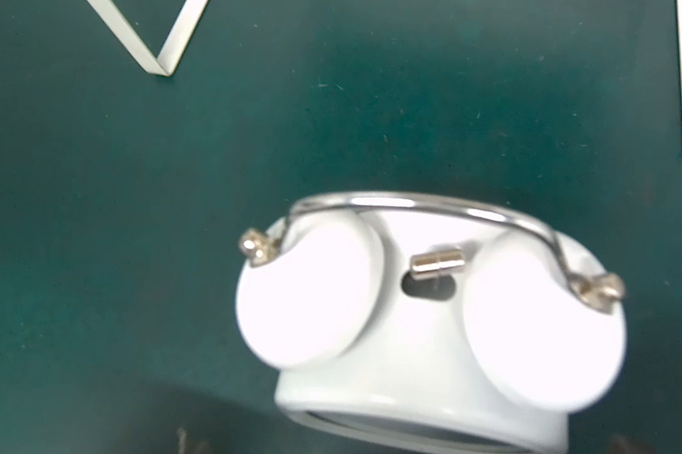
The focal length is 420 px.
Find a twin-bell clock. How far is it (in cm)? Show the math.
Location: (411, 357)
Edges: (236, 294), (624, 354)
Size in pixels = sqrt((624 - 236)^2 + (354 - 294)^2) = 393 px
Actual size ≈ 8.4 cm
Distance from the camera = focal length * actual size / size in pixels = 420 * 8.4 / 393 = 9.0 cm
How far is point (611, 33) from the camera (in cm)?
23.3
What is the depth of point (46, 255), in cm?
20.3
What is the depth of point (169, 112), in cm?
23.1
